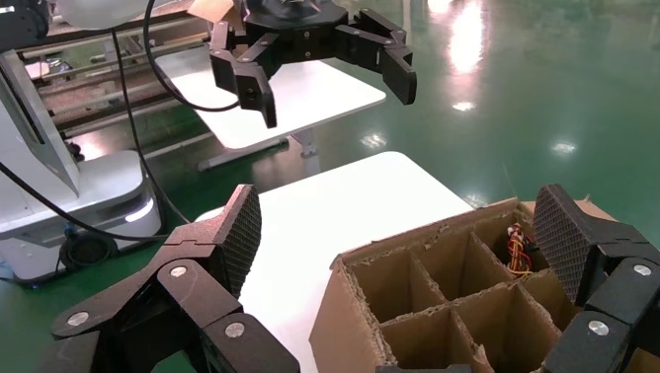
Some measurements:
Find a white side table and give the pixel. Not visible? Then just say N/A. (321,208)
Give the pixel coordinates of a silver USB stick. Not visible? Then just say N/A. N/A
